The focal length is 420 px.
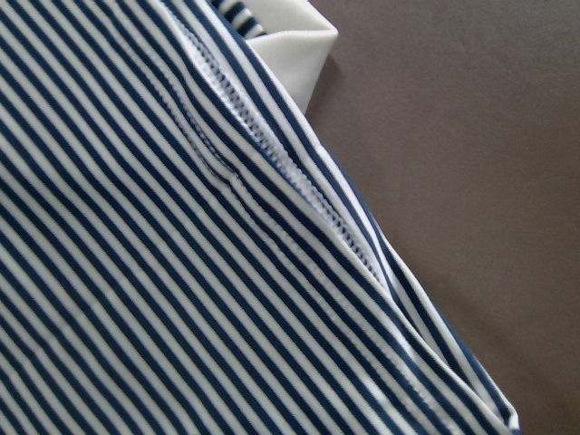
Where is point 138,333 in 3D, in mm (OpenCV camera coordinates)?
(-52, 40, 142)

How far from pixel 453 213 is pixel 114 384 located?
0.433 feet

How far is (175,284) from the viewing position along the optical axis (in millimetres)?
144

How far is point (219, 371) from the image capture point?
5.53 inches

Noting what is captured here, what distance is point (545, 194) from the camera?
5.98 inches

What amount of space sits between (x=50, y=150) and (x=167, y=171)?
0.133 ft

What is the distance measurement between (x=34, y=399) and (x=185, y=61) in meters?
0.125

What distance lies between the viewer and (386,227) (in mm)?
151

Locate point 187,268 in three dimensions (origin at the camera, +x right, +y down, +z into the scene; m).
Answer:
(-0.036, 0.018, 0.144)

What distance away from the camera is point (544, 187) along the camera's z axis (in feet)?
0.499

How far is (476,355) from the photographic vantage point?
14.7cm

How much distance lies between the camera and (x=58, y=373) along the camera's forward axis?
142 mm

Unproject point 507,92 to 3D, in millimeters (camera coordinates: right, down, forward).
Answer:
(80, -46, 155)

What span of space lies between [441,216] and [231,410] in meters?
0.099

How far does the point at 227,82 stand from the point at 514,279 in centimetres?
12.2

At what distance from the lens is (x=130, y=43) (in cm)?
14.8

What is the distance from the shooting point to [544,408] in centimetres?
14.5

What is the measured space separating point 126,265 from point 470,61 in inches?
5.74
